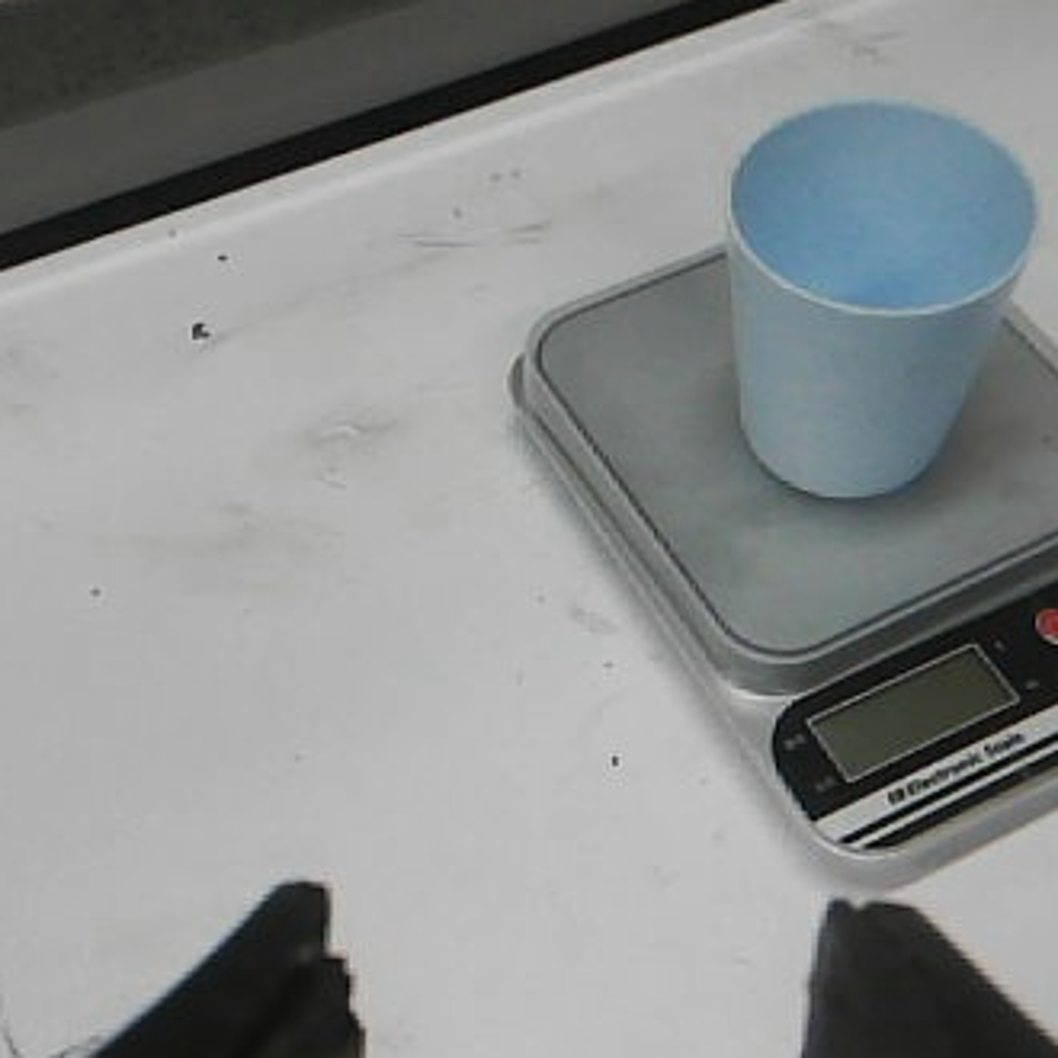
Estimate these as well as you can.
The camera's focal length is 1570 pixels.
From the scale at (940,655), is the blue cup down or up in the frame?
up
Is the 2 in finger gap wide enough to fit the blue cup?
no
